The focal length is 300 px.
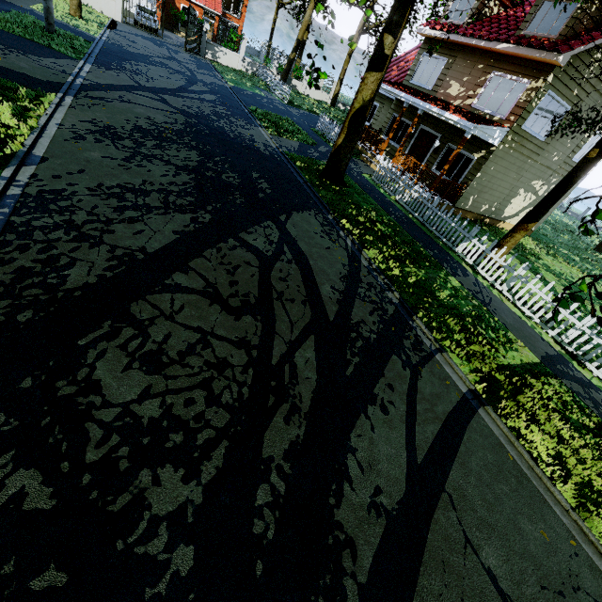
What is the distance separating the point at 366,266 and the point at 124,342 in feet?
18.2

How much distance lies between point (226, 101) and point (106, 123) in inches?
391

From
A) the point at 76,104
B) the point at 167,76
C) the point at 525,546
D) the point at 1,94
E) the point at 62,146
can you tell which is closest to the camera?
the point at 525,546

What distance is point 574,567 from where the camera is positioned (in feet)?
11.5

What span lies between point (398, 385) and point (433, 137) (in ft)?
51.3

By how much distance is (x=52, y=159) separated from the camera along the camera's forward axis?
5.79 meters

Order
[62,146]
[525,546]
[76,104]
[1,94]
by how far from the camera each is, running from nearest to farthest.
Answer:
[525,546] < [62,146] < [1,94] < [76,104]

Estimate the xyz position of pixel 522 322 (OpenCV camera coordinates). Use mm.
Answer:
(5974, 571, 8117)

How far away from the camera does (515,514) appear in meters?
3.75

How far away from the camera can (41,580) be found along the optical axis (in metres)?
2.00

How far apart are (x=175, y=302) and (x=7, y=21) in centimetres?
1535

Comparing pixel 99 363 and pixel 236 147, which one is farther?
pixel 236 147

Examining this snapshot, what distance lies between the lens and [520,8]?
45.3ft

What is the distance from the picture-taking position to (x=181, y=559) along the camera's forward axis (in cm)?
233

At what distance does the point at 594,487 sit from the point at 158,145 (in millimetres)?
11425

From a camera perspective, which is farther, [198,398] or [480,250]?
[480,250]

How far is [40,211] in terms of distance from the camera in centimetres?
461

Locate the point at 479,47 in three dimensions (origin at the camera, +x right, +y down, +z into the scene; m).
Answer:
(7.98, -11.34, 13.47)

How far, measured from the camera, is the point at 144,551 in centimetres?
228

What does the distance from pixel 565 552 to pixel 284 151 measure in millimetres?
13410

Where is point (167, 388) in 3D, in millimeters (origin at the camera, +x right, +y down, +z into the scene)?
(-1454, 950, 3287)

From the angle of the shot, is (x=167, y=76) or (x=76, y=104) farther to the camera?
(x=167, y=76)

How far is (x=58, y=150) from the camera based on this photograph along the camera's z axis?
6.09 metres
